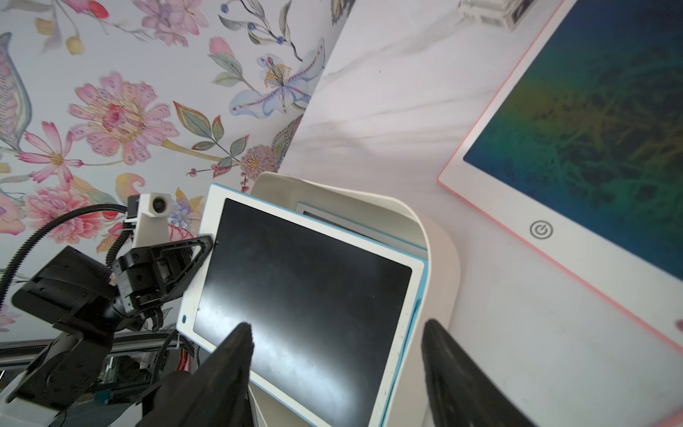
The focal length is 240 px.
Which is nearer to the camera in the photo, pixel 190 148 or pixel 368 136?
pixel 368 136

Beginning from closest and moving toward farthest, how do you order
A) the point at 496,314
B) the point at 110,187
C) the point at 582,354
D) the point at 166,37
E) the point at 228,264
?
the point at 582,354, the point at 496,314, the point at 228,264, the point at 166,37, the point at 110,187

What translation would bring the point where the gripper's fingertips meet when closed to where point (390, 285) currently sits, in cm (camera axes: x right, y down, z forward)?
(4.9, 1.5, 11.3)

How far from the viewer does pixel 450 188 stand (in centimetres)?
23.5

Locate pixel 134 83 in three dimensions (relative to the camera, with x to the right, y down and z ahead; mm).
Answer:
(-339, -194, 407)

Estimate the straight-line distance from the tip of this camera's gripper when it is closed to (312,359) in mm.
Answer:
169

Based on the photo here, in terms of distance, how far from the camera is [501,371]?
0.179 metres

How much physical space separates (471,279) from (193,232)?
23.90 inches

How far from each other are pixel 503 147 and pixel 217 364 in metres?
0.244

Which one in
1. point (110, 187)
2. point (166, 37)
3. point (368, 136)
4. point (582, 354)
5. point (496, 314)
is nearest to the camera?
point (582, 354)

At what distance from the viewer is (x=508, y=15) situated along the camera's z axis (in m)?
0.219

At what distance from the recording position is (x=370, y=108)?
35.2cm

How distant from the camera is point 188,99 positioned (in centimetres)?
45.1

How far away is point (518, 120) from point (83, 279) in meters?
0.499

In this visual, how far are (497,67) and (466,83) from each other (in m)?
0.029

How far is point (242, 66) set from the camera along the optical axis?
0.461 meters

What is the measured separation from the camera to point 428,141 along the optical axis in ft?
0.877

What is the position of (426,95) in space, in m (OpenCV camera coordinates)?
(0.110, -0.121, 0.283)

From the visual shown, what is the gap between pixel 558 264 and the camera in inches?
6.59

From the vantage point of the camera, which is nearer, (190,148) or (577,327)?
(577,327)

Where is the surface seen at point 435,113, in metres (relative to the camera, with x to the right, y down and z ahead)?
(0.115, -0.096, 0.268)

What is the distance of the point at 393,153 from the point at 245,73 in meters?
0.350

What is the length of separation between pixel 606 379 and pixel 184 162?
626mm

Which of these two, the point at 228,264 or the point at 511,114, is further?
the point at 228,264

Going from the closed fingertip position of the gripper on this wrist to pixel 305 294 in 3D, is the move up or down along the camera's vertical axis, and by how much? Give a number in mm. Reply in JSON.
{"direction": "down", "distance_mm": 33}

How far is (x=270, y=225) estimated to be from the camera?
262 mm

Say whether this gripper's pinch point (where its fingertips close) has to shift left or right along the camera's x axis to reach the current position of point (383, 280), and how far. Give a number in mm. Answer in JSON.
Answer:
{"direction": "right", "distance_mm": 44}
